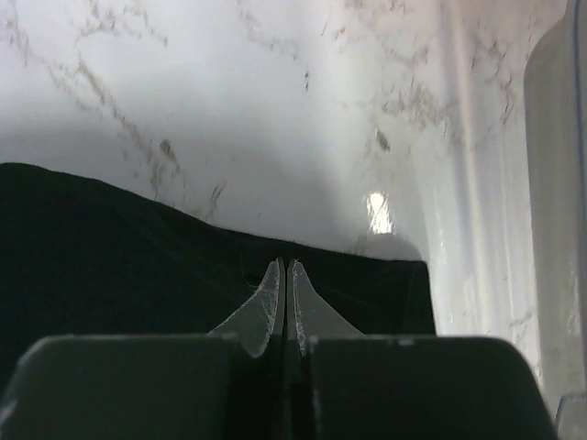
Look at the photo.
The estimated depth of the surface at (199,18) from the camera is 8.0 in.
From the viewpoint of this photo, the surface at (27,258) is 9.3 in away.
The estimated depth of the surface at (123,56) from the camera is 8.3 in.
